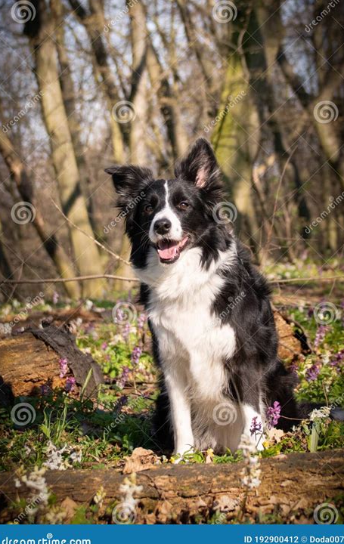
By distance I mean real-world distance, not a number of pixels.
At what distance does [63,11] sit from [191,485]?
1434cm

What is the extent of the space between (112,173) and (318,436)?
2688 millimetres

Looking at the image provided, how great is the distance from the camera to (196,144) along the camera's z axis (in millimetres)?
4369

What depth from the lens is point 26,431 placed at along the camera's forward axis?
4.52m

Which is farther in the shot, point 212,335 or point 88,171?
point 88,171

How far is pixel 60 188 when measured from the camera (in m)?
12.9

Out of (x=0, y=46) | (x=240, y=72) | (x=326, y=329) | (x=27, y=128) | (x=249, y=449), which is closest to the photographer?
(x=249, y=449)

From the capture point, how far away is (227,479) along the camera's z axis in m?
3.07

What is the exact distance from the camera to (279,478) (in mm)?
3022

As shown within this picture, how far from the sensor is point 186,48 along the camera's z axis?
49.1ft

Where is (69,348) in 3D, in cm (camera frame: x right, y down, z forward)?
(-101, 76, 533)

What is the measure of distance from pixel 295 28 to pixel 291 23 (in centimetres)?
40

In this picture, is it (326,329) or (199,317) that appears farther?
(326,329)

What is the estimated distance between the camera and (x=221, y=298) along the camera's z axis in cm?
419

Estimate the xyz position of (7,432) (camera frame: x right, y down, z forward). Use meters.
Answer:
(-1.40, 1.37, 4.62)

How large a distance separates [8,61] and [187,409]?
1818 centimetres

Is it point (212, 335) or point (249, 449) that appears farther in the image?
point (212, 335)

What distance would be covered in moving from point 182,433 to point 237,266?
55.3 inches

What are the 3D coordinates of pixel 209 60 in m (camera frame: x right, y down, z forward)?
(0.98, -5.56, 14.20)

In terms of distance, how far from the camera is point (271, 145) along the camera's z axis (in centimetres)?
2371

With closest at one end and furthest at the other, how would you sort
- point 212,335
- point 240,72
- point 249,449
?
point 249,449, point 212,335, point 240,72

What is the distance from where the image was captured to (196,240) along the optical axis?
4.32 metres

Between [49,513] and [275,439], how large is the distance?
1.90m
